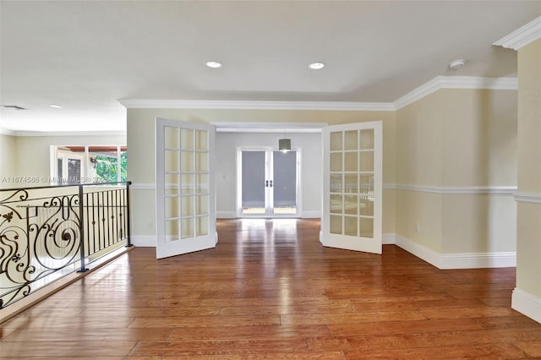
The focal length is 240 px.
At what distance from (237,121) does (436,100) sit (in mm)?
2794

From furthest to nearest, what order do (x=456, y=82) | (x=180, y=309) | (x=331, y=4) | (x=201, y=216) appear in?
1. (x=201, y=216)
2. (x=456, y=82)
3. (x=180, y=309)
4. (x=331, y=4)

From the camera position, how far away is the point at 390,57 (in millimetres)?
2477

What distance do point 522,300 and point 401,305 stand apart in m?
0.97

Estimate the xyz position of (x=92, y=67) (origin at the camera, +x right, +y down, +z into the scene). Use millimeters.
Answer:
(-1953, -1238, 2670)

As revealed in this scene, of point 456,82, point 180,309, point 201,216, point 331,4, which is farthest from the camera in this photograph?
point 201,216

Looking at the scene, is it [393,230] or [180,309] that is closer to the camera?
[180,309]

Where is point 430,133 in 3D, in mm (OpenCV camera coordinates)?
(2101, -604, 3191)

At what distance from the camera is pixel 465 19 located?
1.87 meters

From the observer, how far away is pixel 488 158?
302cm

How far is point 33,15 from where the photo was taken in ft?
5.96

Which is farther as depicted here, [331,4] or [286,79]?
[286,79]

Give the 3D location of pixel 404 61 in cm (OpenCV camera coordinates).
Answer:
(141, -125, 255)

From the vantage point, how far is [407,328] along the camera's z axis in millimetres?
1852

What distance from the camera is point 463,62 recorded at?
8.41ft

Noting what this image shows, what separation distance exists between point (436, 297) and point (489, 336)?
21.9 inches

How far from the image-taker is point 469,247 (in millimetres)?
3041

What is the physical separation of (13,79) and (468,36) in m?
4.92

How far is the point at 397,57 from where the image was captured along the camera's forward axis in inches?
96.8

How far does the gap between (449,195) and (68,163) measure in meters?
8.69

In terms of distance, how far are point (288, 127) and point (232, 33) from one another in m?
2.23

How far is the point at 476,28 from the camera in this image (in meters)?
1.97

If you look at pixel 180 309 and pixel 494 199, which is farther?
pixel 494 199
